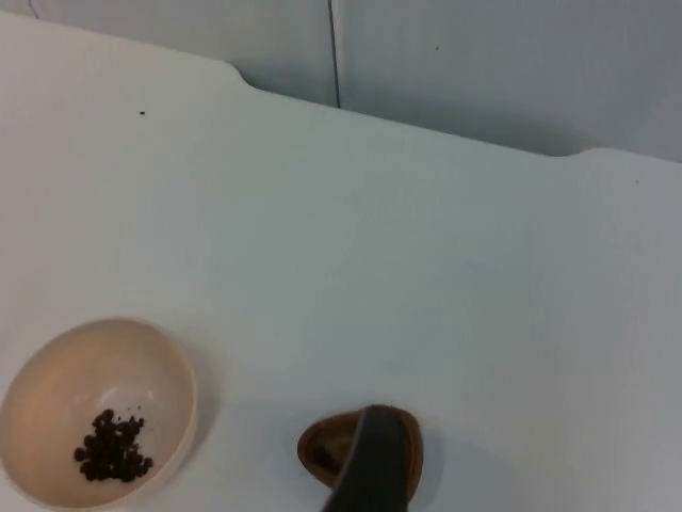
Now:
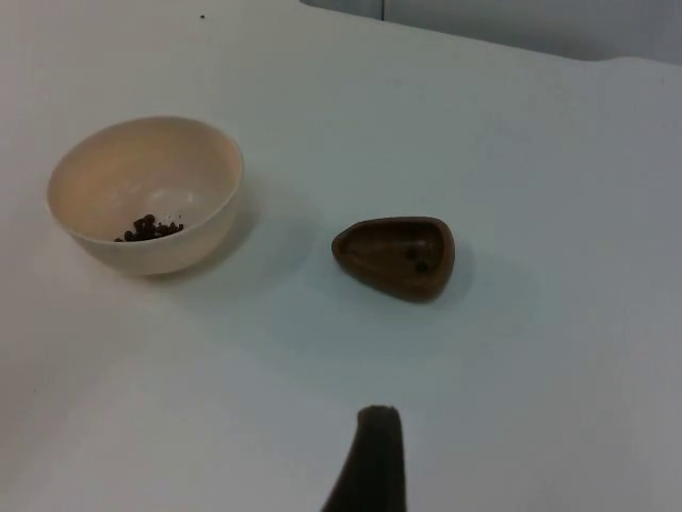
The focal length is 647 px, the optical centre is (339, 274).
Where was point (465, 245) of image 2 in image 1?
[433, 429]
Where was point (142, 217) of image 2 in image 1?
[99, 413]
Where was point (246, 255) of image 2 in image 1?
[210, 456]
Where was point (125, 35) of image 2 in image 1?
[61, 148]
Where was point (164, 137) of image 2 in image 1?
[112, 336]
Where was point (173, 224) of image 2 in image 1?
[133, 419]
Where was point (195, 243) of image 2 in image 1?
[154, 486]
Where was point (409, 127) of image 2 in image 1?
[371, 264]
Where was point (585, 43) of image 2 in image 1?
[554, 132]
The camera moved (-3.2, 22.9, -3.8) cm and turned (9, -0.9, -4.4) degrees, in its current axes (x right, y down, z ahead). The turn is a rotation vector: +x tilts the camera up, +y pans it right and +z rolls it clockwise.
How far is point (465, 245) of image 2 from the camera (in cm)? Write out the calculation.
Same point in image 1: (433, 429)
Lens distortion: small
Corrected for the turn = (433, 429) rotated by (-9, 0.9, 4.4) degrees = (432, 550)
Shift in y = 550 - 245 = 305 px
Pixels from centre = 550 - 274 = 276 px
Depth = (focal length × move down - pixels from centre × move ahead) / shift = (647 × 22.9 - 276 × (-3.8)) / 305 = (14816.3 - (-1048.8)) / 305 = 15865.1 / 305 = 52.0 cm
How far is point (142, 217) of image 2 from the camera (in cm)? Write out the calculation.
Same point in image 1: (99, 413)
Lens distortion: small
Corrected for the turn = (99, 413) rotated by (-9, 0.9, 4.4) degrees = (86, 503)
Shift in y = 503 - 217 = 286 px
Pixels from centre = 503 - 274 = 229 px
Depth = (focal length × move down - pixels from centre × move ahead) / shift = (647 × 22.9 - 229 × (-3.8)) / 286 = (14816.3 - (-870.2)) / 286 = 15686.5 / 286 = 54.8 cm
